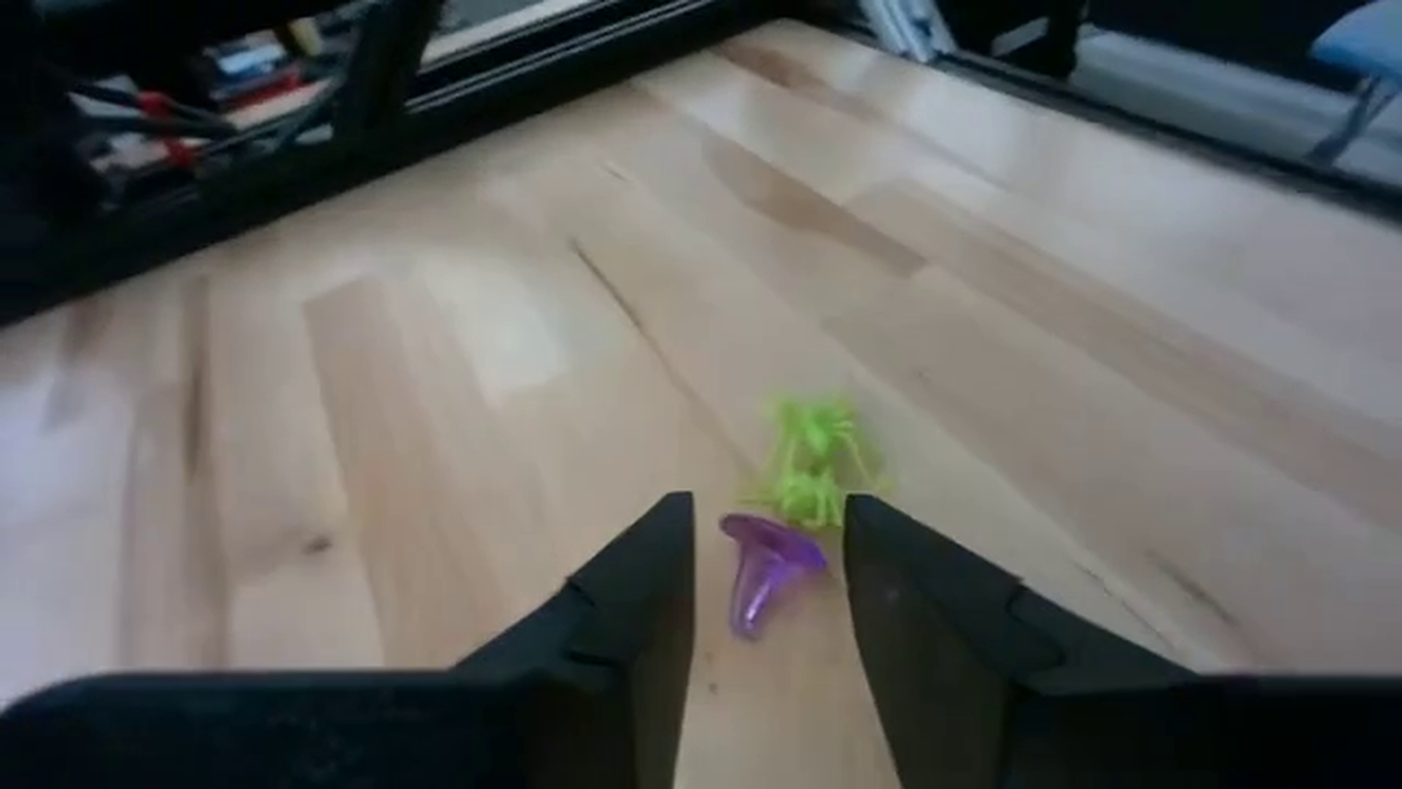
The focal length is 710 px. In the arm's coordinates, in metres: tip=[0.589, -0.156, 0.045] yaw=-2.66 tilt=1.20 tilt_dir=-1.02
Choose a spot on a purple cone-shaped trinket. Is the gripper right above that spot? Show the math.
Purple cone-shaped trinket: pixel (763, 568)
Spot straight below the gripper: (800, 655)
Error right in the picture: about -0.005 m
Error up in the picture: about 0.018 m
Picture right, in the arm's axes = (cos(yaw), sin(yaw)) = (cos(-2.66), sin(-2.66)) = (-0.886, -0.463)
Picture up, in the arm's axes = (-sin(yaw), cos(yaw)) = (0.463, -0.886)
Move = error right * picture right + error up * picture up = -0.005 * (-0.886, -0.463) + 0.018 * (0.463, -0.886) = (0.013, -0.014) m
Target = tip + move = (0.589, -0.156) + (0.013, -0.014) = (0.602, -0.170) m
Distance to move = sqrt(0.013^2 + (-0.014)^2) = 0.019 m
Lined up (within 0.02 m)? 0.019 < 0.02, so yes
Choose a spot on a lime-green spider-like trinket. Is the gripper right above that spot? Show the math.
Lime-green spider-like trinket: pixel (816, 452)
Spot straight below the gripper: (800, 655)
Error right in the picture: about 0.009 m
Error up in the picture: about 0.043 m
Picture right, in the arm's axes = (cos(yaw), sin(yaw)) = (cos(-2.66), sin(-2.66)) = (-0.886, -0.463)
Picture up, in the arm's axes = (-sin(yaw), cos(yaw)) = (0.463, -0.886)
Move = error right * picture right + error up * picture up = 0.009 * (-0.886, -0.463) + 0.043 * (0.463, -0.886) = (0.012, -0.042) m
Target = tip + move = (0.589, -0.156) + (0.012, -0.042) = (0.601, -0.198) m
Distance to move = sqrt(0.012^2 + (-0.042)^2) = 0.044 m
Lined up (within 0.02 m)? 0.044 >= 0.02, so no
